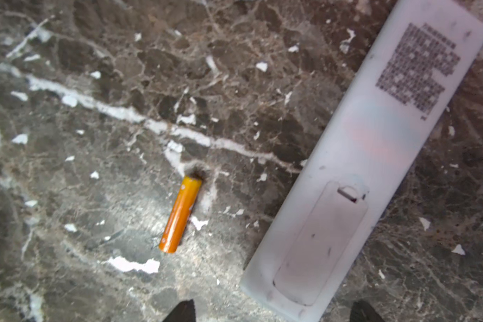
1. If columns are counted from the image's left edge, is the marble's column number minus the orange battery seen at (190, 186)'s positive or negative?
Negative.
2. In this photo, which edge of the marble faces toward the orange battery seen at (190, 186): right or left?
Right.
